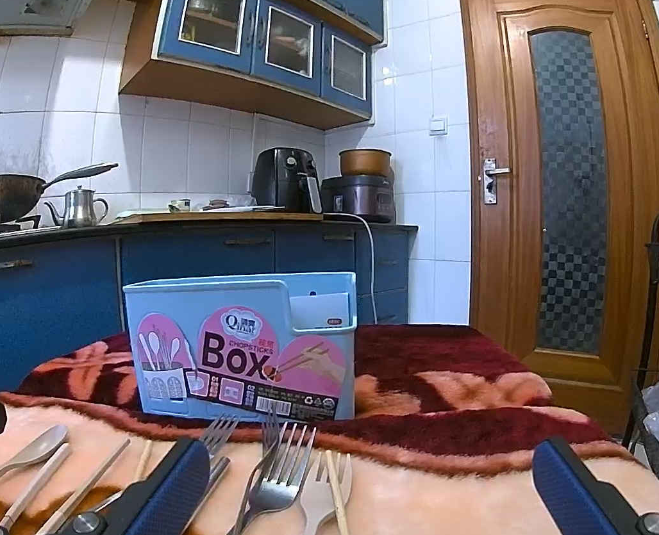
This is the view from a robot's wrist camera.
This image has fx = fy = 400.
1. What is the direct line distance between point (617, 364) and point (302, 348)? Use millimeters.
1395 mm
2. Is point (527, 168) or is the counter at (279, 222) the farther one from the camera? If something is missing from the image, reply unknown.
Point (527, 168)
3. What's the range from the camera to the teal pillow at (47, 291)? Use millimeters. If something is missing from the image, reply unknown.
unknown
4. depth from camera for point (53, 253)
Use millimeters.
667 mm
